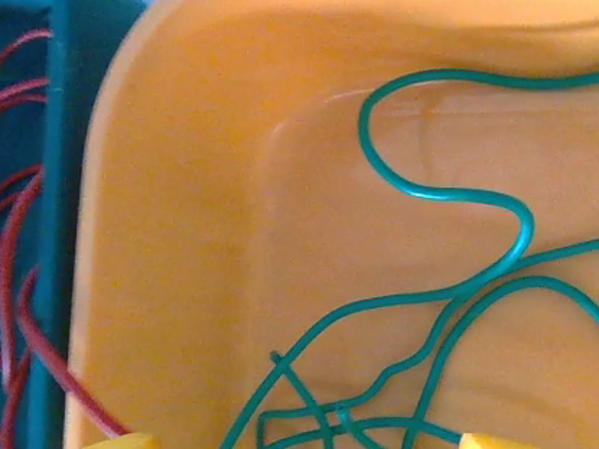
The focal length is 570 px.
Query: How far off is the spot at pixel (205, 186) from whoever took this picture? Use millimetres. A rough figure will do.
Result: 165 mm.
Query: What depth does the camera see the spot at pixel (218, 423) at? Use millimetres. A rough figure will do.
Result: The spot at pixel (218, 423) sits about 175 mm away.
Query: What's the depth of the spot at pixel (547, 342) in this frame? Use millimetres. A rough figure will do.
Result: It's 145 mm away.
